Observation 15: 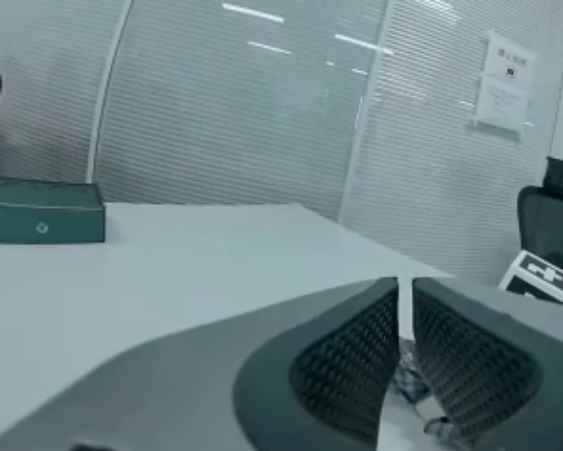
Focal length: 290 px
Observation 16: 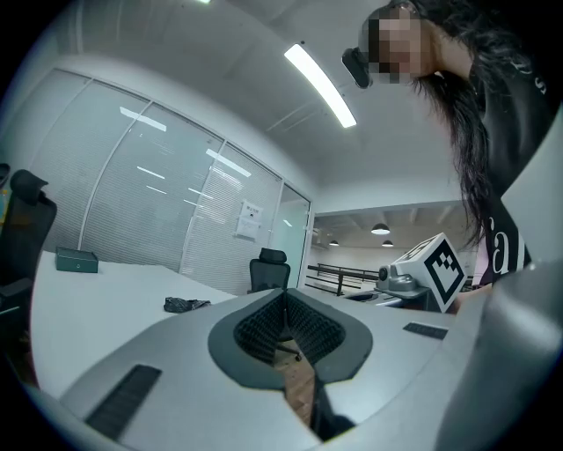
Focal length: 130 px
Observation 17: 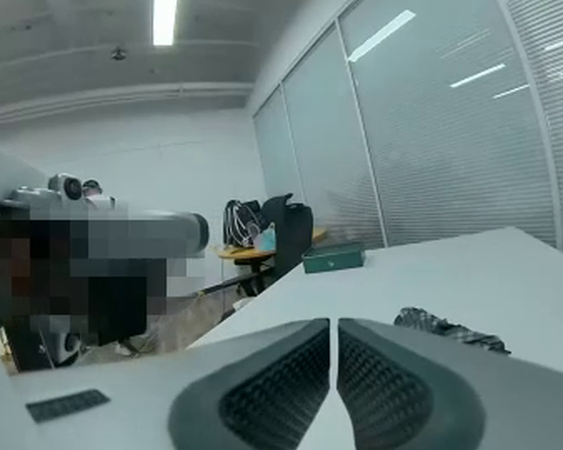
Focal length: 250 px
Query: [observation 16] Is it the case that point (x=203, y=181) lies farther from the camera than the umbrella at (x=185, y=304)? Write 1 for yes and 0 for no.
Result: 1
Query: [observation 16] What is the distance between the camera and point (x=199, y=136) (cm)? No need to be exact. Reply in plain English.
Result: Somewhere near 122 centimetres.
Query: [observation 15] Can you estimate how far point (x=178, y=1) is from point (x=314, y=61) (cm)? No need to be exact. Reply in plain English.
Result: 60 centimetres
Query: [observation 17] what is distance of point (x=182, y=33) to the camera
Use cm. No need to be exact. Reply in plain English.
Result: Depth: 248 centimetres.
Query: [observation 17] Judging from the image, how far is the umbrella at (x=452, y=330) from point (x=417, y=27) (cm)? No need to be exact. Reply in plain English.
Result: They're about 142 centimetres apart.
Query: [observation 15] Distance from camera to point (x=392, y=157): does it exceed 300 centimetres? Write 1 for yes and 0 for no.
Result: 0
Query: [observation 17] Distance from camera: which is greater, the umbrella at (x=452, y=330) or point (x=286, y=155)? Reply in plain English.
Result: Point (x=286, y=155) sits farther back.
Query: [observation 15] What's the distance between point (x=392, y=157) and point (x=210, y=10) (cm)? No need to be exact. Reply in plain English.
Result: Around 94 centimetres.
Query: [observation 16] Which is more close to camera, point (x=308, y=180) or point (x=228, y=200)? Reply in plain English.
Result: Point (x=228, y=200) is closest.
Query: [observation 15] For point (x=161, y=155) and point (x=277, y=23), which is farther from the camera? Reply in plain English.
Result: Point (x=161, y=155) is deeper.
